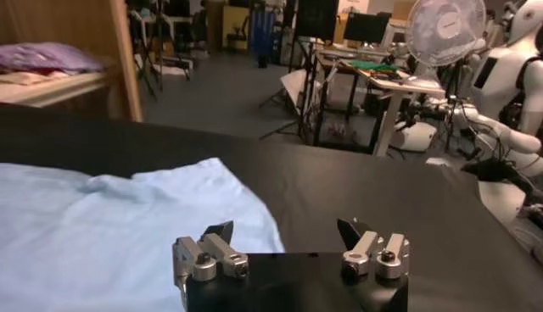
distance the surface at (425, 110) to the surface at (199, 97)	2.7 m
range to the surface at (478, 83)	1.5 m
the surface at (450, 123)/the surface at (354, 129) closer to camera	the surface at (450, 123)
the surface at (439, 225) depth value	0.4 m
closer: the surface at (199, 97) or the surface at (425, 110)	the surface at (425, 110)
